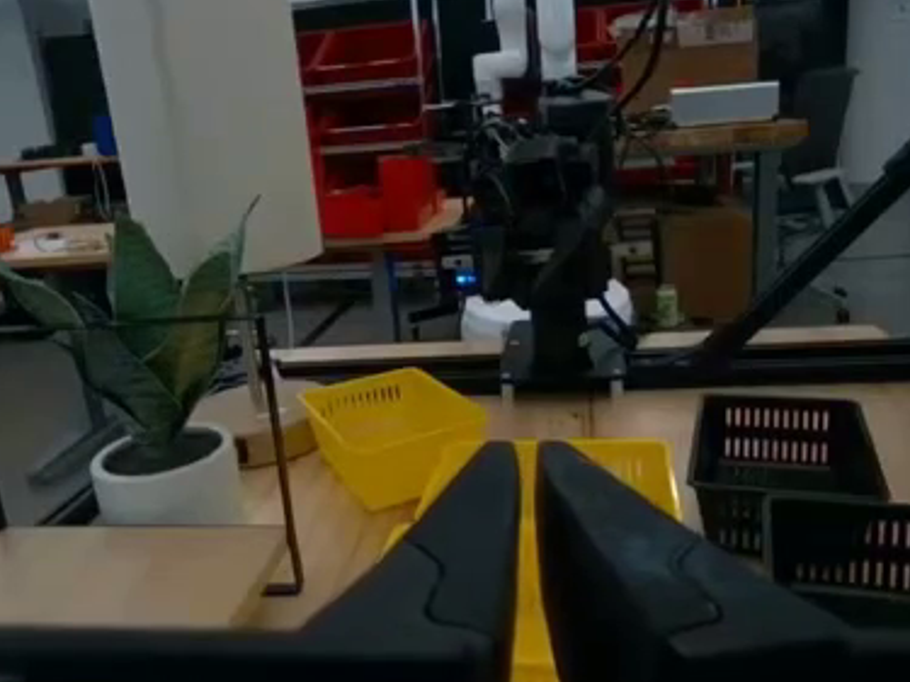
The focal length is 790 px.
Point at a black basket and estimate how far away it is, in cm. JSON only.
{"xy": [901, 566], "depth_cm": 44.7}
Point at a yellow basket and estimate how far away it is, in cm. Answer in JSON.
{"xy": [372, 411], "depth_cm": 72.5}
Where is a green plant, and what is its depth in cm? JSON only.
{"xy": [146, 355], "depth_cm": 50.3}
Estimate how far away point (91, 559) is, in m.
0.473
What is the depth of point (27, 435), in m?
2.982
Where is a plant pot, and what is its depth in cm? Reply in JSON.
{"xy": [178, 489], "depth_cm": 52.1}
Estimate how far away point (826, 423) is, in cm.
63.3
